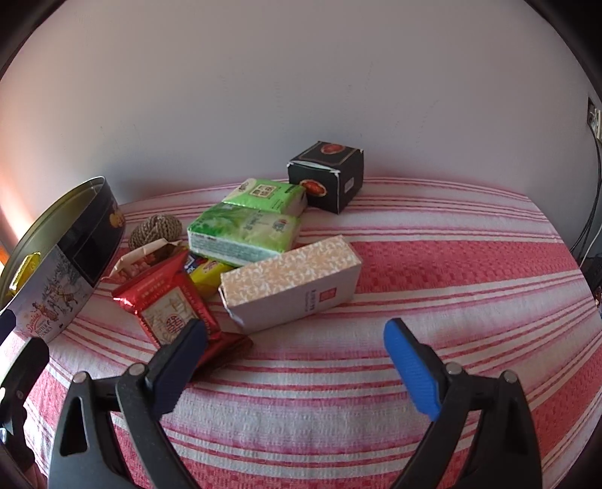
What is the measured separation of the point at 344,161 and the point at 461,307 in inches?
6.49

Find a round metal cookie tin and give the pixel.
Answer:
(68, 263)

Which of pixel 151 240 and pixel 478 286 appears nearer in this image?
pixel 478 286

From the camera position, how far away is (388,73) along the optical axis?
17.9 centimetres

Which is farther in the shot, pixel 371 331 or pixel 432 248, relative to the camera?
pixel 432 248

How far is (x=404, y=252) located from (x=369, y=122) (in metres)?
0.16

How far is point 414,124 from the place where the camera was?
0.22 m

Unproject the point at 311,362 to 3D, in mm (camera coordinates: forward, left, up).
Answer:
(128, -10, -63)

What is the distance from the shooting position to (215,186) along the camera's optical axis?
0.950ft

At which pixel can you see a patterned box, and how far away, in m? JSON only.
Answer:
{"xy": [294, 282], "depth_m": 0.121}

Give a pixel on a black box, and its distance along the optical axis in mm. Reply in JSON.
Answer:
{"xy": [327, 175], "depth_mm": 200}

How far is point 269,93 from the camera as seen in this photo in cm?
20.8

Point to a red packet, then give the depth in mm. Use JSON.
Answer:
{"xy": [169, 305], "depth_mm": 117}

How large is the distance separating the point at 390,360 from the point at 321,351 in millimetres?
43

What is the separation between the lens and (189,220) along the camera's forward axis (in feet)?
0.78

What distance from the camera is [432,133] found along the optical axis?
0.22 metres

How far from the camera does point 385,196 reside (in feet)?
0.80

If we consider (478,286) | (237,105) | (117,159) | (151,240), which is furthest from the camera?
(117,159)

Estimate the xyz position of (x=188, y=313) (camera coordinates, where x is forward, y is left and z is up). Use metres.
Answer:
(0.120, 0.061, -0.033)

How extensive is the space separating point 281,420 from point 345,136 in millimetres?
277

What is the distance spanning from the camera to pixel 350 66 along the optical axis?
0.18 m
